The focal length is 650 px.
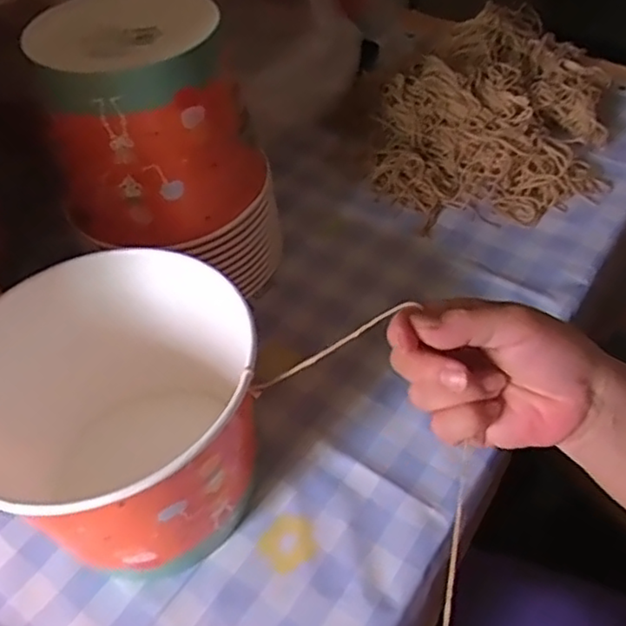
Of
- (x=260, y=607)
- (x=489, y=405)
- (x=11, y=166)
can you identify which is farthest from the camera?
(x=11, y=166)

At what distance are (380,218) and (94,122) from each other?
0.280 metres

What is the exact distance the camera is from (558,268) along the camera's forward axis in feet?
1.842

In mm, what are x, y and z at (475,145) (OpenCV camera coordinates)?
(163, -168, 635)

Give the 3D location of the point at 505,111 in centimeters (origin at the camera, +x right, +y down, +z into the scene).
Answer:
(19.9, -20.8, 64.9)

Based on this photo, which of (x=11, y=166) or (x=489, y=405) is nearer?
(x=489, y=405)

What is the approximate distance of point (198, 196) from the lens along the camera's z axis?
46.7cm

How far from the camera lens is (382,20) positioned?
31.94 inches

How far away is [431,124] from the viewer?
649 mm

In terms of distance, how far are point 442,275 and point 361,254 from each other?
75mm

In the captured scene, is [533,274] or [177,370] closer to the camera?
[177,370]

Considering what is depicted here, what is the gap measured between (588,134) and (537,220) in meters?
0.141

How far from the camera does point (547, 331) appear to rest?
0.328 metres

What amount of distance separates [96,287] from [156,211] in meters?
0.083

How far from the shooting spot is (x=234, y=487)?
0.404 meters

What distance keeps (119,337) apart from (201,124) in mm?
152

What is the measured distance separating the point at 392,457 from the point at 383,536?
5.4 cm

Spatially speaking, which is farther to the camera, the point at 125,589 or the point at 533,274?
the point at 533,274

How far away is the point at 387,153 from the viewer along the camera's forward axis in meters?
0.660

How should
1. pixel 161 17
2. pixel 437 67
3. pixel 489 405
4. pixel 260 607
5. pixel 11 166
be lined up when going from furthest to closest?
pixel 437 67
pixel 11 166
pixel 161 17
pixel 260 607
pixel 489 405

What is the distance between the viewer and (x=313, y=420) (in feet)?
1.571

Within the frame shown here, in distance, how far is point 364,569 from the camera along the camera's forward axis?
1.341 ft

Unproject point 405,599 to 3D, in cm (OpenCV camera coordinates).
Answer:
(5.5, 17.0, 39.9)
